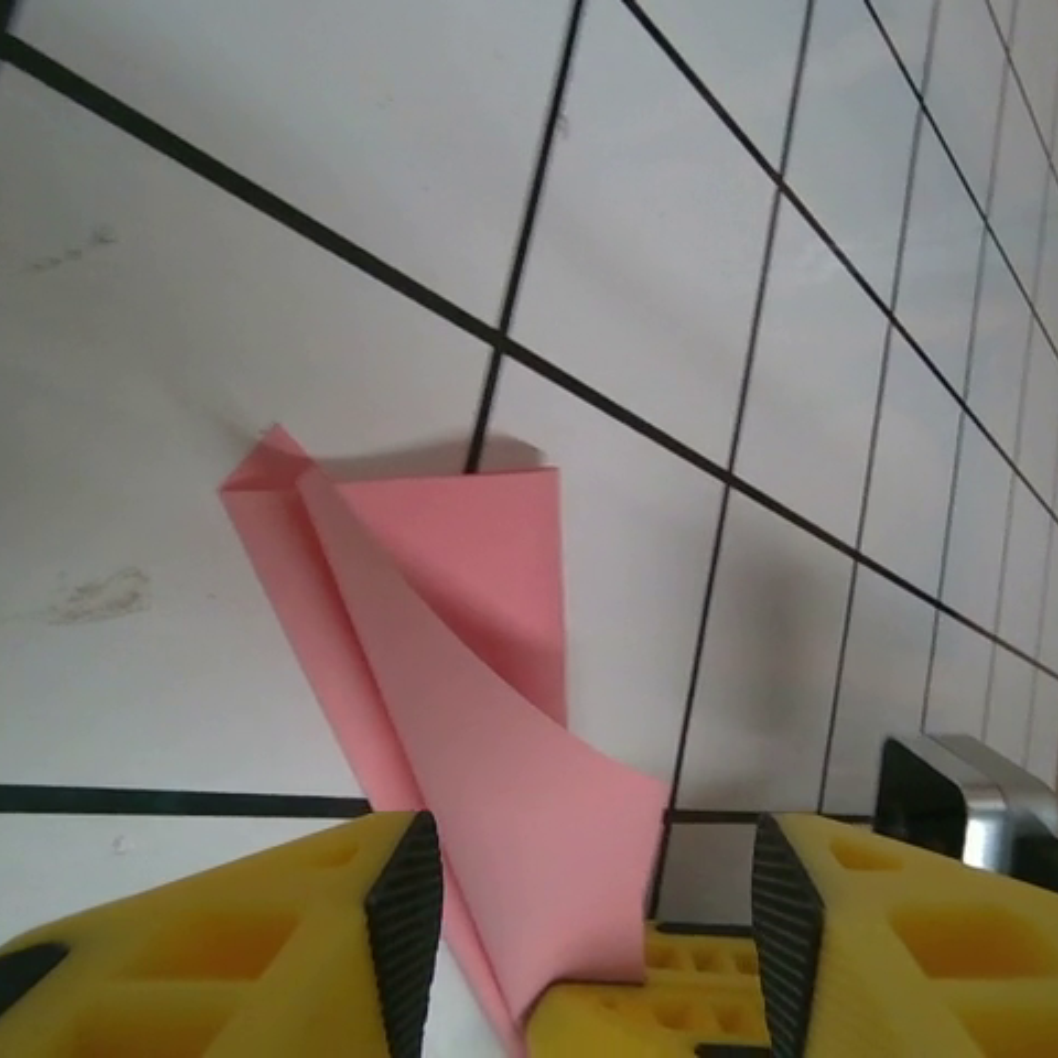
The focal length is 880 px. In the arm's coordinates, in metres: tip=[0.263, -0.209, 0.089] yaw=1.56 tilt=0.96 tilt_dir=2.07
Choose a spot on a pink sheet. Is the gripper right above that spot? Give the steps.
Pink sheet: at (415, 589)
Where the gripper would land: (217, 727)
Gap right in the image ≈ 0.041 m
Gap up in the image ≈ 0.019 m
Image right, in the arm's axes = (cos(yaw), sin(yaw)) = (cos(1.56), sin(1.56)) = (0.011, 1.000)
Image up, in the arm's axes = (-sin(yaw), cos(yaw)) = (-1.000, 0.011)
Move = gap right · image right + gap up · image up = 0.041 · (0.011, 1.000) + 0.019 · (-1.000, 0.011) = (-0.019, 0.041) m
Goal = tip + move = (0.263, -0.209) + (-0.019, 0.041) = (0.244, -0.168) m
Distance to move = √((-0.019)² + 0.041²) = 0.045 m
Lined up (within 0.02 m)? 0.045 ≥ 0.02, so no
